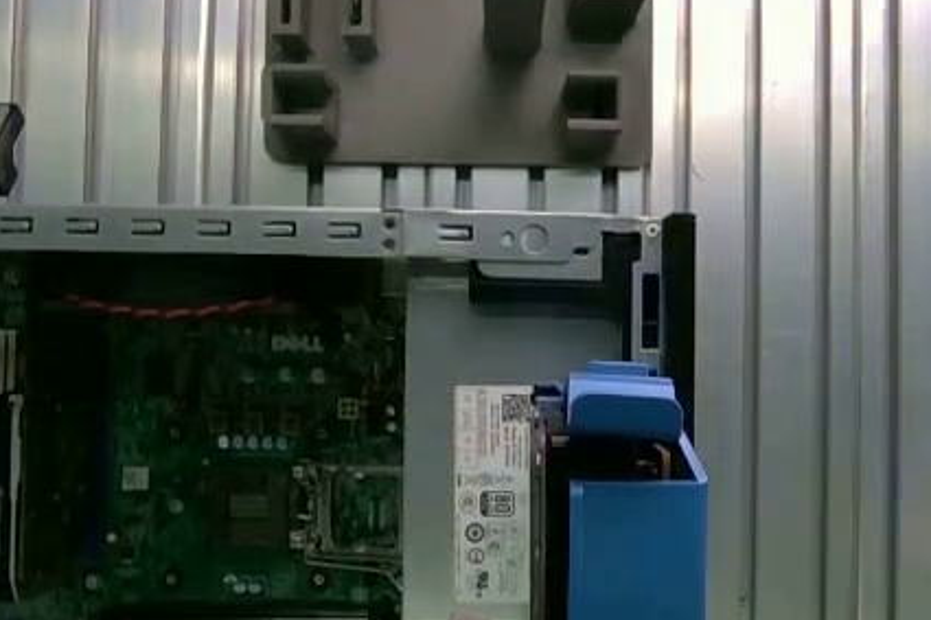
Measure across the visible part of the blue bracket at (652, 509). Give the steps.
True size ≈ 1.9 cm
Endpoints: (571, 511), (707, 509)
Apparent size = √((707 - 571)² + (511 - 509)²) = 136 px
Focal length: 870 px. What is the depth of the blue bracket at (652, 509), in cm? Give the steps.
Depth = focal length · true size / apparent size = 870 · 1.9 / 136 = 12.2 cm
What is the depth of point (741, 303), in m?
0.47
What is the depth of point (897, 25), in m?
0.48
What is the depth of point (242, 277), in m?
0.31
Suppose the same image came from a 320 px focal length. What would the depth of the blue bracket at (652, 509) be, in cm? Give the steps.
Depth = focal length · true size / apparent size = 320 · 1.9 / 136 = 4.5 cm
